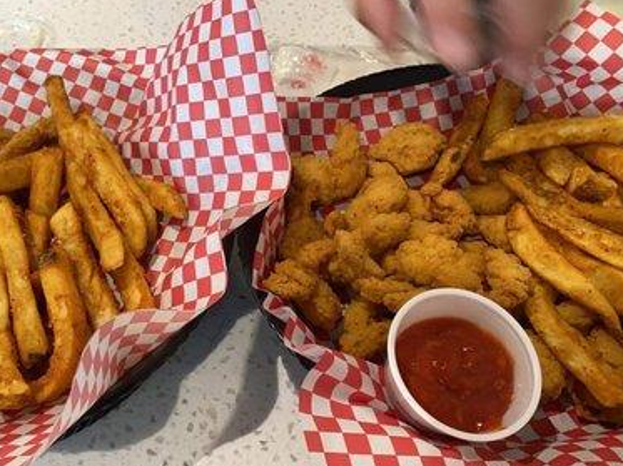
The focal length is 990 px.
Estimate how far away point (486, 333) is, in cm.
42.5
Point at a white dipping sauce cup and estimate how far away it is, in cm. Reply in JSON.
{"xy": [486, 323], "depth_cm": 42.4}
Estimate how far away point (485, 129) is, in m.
0.495
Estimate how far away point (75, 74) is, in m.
0.540
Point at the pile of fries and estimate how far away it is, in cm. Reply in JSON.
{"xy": [44, 261], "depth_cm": 44.8}
